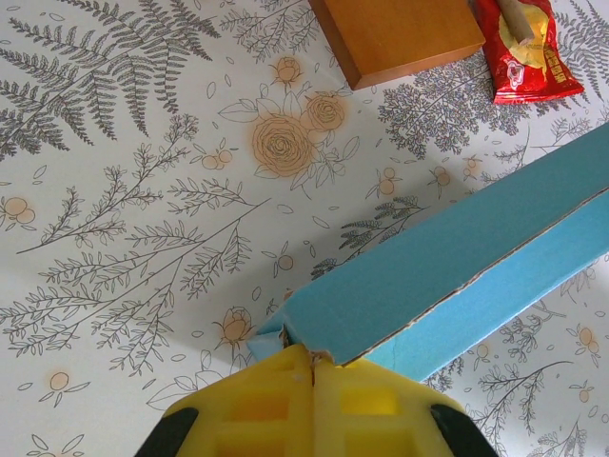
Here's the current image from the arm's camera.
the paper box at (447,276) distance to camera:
4 inches
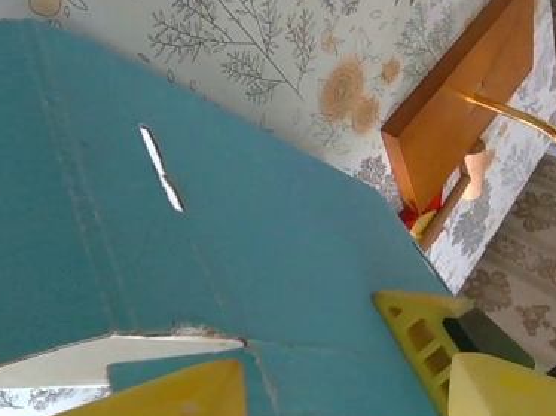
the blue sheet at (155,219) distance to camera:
6 inches
